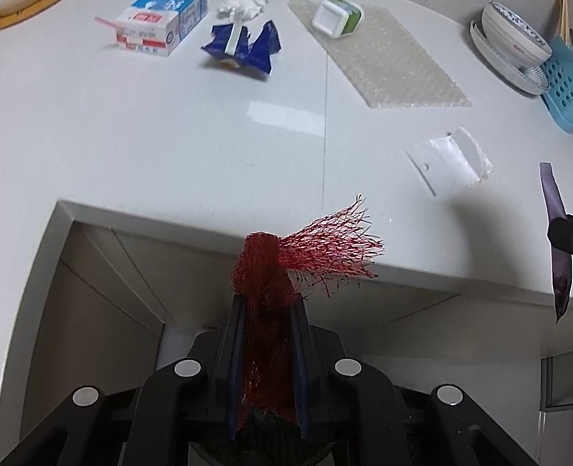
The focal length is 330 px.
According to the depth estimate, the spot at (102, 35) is 29.7 centimeters from the camera.
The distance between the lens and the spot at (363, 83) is 32.9 centimeters.
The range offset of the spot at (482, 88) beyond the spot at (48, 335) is 15.8 centimeters.
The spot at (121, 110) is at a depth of 25.5 centimeters.
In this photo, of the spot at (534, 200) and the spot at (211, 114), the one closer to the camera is the spot at (211, 114).
